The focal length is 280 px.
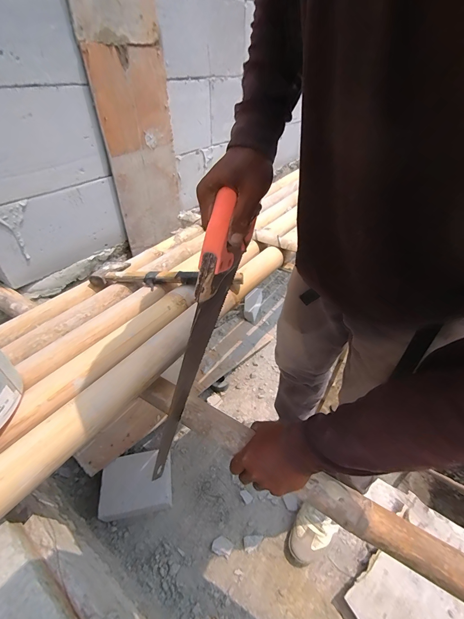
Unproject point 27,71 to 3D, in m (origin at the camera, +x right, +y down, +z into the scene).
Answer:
(-0.410, -0.478, 0.560)

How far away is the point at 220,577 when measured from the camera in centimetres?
72.9

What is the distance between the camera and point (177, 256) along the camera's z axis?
69.7cm

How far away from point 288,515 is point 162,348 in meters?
0.71

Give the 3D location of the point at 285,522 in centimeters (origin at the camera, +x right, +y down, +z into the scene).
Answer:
(15.6, 61.9, 81.2)

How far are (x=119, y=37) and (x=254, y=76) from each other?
1.930ft

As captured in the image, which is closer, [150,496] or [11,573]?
[11,573]

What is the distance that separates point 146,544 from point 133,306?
693mm

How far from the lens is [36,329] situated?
49.5 cm

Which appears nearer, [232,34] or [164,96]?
[164,96]

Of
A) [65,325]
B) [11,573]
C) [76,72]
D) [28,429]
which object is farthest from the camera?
[76,72]

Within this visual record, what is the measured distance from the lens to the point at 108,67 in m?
0.66

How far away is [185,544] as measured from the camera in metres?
0.78

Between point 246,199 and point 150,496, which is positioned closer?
point 246,199

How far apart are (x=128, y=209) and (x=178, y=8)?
545 millimetres

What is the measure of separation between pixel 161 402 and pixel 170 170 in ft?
2.51

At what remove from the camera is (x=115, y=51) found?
664 millimetres

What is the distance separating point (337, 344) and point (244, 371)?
2.240 ft

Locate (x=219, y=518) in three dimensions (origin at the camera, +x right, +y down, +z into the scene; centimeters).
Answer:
(-3.6, 61.4, 82.0)

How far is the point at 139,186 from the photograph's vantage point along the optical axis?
0.86 metres

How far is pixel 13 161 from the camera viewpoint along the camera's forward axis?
0.60 metres

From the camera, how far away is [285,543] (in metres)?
0.78

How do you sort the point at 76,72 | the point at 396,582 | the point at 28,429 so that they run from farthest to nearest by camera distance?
the point at 396,582
the point at 76,72
the point at 28,429
